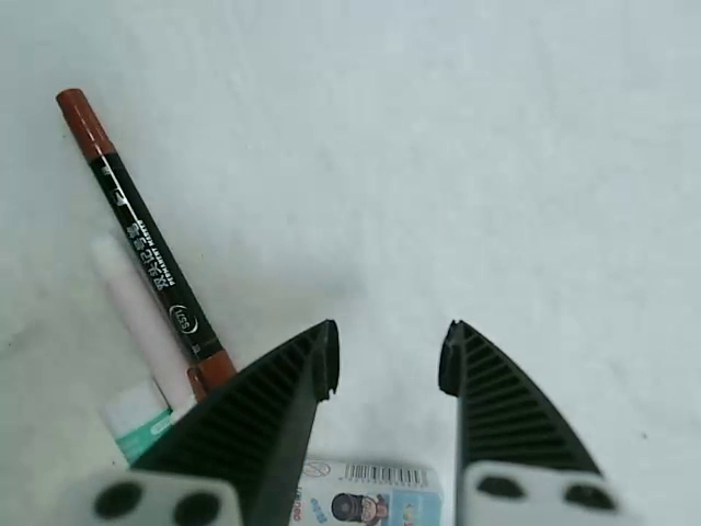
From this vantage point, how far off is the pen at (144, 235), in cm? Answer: 17.4 cm
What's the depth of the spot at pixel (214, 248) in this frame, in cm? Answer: 19.5 cm
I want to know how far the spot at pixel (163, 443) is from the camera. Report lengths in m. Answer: 0.090 m
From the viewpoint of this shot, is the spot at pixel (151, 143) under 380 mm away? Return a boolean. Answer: True
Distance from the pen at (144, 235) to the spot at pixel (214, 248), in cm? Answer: 2.8 cm
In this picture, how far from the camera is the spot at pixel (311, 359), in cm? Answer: 11.8 cm
